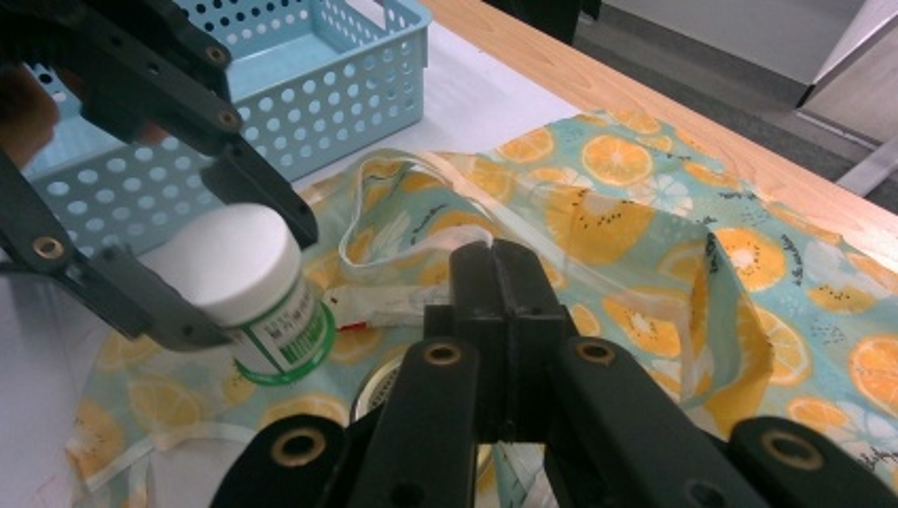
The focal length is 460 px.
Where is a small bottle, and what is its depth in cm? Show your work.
Pixel: (229, 261)
Opposite edges: (218, 323), (300, 253)
Size in pixels = √((300 - 218)² + (323 - 253)²) = 108 px
True size ≈ 3.1 cm
Depth = focal length × true size / size in pixels = 460 × 3.1 / 108 = 13.2 cm
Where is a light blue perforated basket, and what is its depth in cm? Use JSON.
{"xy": [325, 73], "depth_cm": 29.1}
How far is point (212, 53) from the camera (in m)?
0.15
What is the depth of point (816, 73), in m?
1.30
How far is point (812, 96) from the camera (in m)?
1.39
